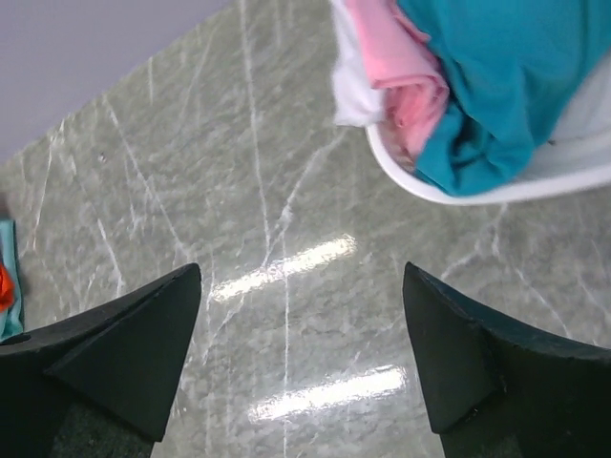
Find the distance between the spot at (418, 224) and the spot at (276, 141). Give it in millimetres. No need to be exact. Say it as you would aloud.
one hundred eighty-four millimetres
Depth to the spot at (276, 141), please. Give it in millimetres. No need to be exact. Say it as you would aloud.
four hundred twenty-nine millimetres
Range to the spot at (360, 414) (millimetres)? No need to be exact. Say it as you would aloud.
three hundred ninety-four millimetres
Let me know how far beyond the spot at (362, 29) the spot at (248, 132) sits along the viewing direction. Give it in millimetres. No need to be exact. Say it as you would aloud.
one hundred seventy-nine millimetres
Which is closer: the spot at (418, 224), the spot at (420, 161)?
the spot at (420, 161)
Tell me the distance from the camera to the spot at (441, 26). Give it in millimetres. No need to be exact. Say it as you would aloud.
two hundred eighty-five millimetres
